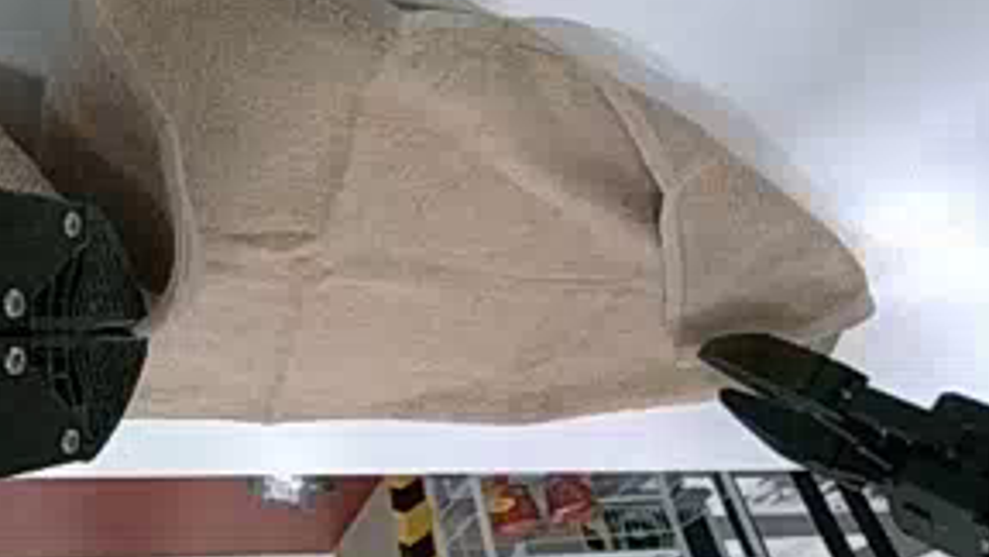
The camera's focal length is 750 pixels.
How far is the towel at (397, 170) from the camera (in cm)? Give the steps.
Physical span ≈ 34.3 cm
Edge pixels: (46, 170), (753, 170)
Apparent span = 753 - 46 = 707 px
Depth = focal length × physical span / apparent span = 750 × 34.3 / 707 = 36.4 cm
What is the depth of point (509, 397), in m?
0.550
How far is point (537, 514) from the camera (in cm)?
174.5
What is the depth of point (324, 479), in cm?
226.0
